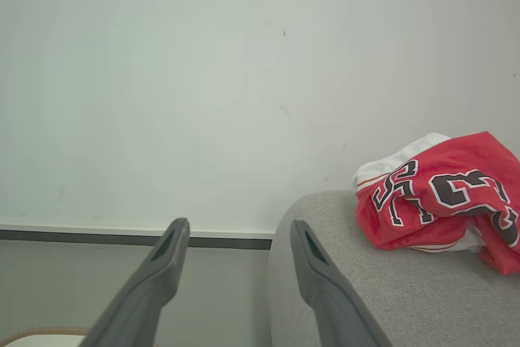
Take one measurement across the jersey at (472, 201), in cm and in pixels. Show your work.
Physical size ~ 12.9 cm
Endpoints: (462, 250), (487, 132)
Size in pixels = sqrt((487 - 462)**2 + (250 - 132)**2) = 121 px
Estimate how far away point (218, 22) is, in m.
0.536
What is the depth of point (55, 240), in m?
0.793
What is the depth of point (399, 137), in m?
0.652
